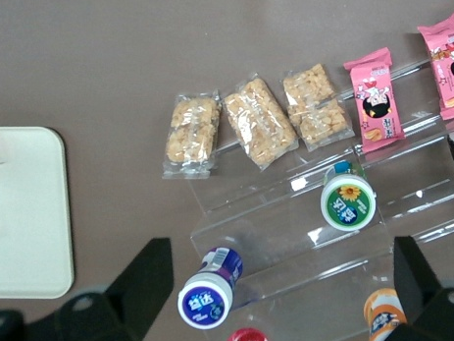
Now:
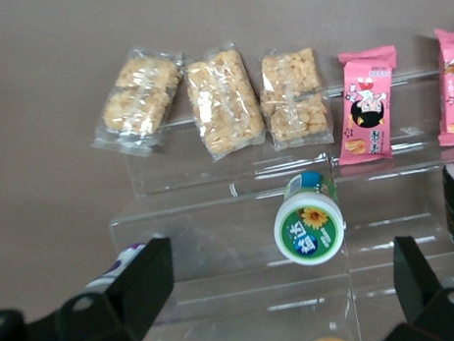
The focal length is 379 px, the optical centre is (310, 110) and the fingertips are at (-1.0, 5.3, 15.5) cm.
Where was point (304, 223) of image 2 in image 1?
[343, 199]
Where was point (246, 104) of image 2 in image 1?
[278, 119]
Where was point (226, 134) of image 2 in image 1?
[266, 147]
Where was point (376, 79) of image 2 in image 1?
[377, 77]
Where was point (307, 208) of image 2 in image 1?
[343, 186]
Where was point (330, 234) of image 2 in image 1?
[365, 203]
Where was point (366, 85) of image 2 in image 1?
[370, 84]
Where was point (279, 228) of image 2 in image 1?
[325, 206]
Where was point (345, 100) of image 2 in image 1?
[357, 99]
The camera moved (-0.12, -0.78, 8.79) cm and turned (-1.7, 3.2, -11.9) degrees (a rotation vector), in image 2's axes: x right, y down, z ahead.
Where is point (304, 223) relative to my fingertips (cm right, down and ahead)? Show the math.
Match in image 1: (343, 199)
Lens distortion: small
Corrected for the turn = (343, 199) rotated by (1.7, -3.2, 11.9) degrees = (304, 190)
Disparity in y = 190 − 223 = -33 px
Pixels from centre = 190 − 110 = 80 px
Depth = (focal length × move down − pixels from centre × move ahead) / disparity = (379 × (-0.78) − 80 × 8.79) / (-33) = (-295.62 − 703.2) / (-33) = -998.82 / (-33) = 30.3 cm
Right of the camera = (x − centre x) × depth / focal length = (304 − 310) × 30.3 / 379 = -0.5 cm
Down from the camera = (y − centre y) × depth / focal length = (223 − 110) × 30.3 / 379 = 9.0 cm
Offset = (right, down, depth) − fingertips = (-0.5, 9.0, 30.3) − (-1.0, 5.3, 15.5) = (0.5, 3.7, 14.8) cm
Between the fingers? no
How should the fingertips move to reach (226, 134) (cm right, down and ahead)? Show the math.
Match in image 1: (266, 147)
Lens distortion: small, but there's too little parallax to triangulate reliably
Estimated depth ≈ 40.8 cm
Right of the camera = (x − centre x) × depth / focal length = (226 − 310) × 40.8 / 379 = -9.0 cm
Down from the camera = (y − centre y) × depth / focal length = (134 − 110) × 40.8 / 379 = 2.6 cm
Offset = (right, down, depth) − fingertips = (-9.0, 2.6, 40.8) − (-1.0, 5.3, 15.5) = (-8.0, -2.7, 25.3) cm
Between the fingers? no
